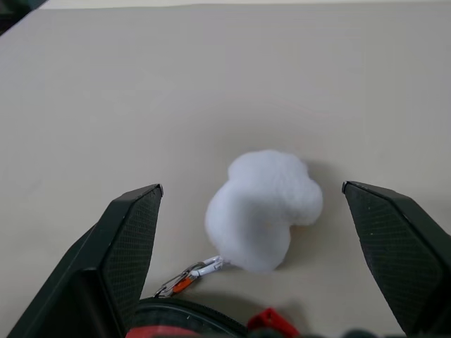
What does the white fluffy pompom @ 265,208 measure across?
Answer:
Roughly 4.4 centimetres
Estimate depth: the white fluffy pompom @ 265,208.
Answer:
Roughly 14.4 centimetres
